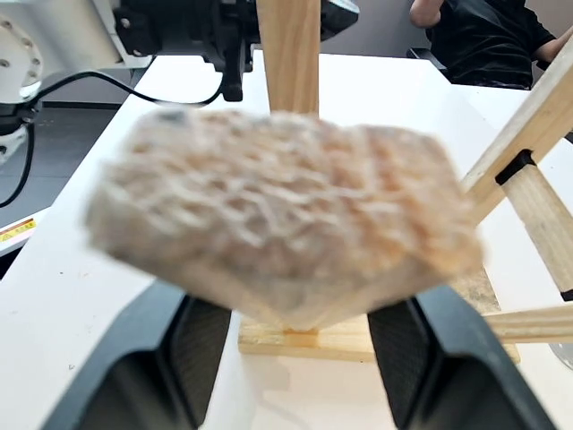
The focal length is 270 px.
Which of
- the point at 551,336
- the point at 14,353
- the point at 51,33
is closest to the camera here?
the point at 551,336

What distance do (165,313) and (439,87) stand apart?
0.668 meters

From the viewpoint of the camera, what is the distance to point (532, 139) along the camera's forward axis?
0.454ft

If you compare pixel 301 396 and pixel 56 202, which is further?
pixel 56 202

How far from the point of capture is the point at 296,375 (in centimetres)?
21.5

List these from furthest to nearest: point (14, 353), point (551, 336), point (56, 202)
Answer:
point (56, 202) → point (14, 353) → point (551, 336)

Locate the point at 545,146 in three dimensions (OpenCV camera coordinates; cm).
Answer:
(13.2, -4.2, 13.9)

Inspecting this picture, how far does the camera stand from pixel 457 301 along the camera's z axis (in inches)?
2.57

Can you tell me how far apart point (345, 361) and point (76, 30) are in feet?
0.990

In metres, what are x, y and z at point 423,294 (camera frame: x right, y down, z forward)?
(0.032, 0.016, 0.066)

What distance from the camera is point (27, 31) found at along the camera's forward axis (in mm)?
161

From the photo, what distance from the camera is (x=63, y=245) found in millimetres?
283

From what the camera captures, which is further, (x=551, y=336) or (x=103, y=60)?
(x=103, y=60)

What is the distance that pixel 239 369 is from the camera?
0.217 metres

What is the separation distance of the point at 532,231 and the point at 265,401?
20.1 cm

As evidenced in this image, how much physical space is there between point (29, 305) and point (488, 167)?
1.227ft

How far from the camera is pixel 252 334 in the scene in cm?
22.2

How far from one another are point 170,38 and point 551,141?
0.240 m

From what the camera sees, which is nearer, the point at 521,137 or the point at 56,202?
the point at 521,137

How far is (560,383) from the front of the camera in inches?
8.47

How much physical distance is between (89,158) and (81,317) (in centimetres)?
23.2

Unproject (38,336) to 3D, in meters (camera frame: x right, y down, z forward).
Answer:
(-0.213, 0.091, 0.227)

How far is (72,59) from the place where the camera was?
0.599 feet
